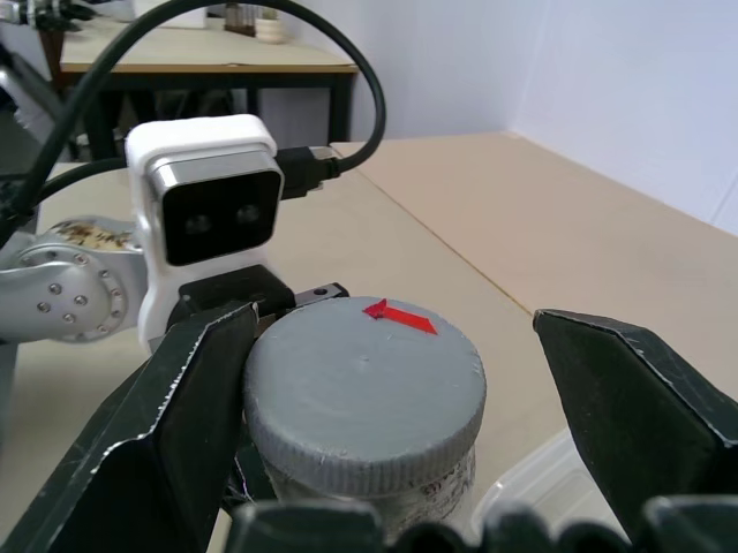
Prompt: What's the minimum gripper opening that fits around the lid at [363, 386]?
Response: 1.8 in

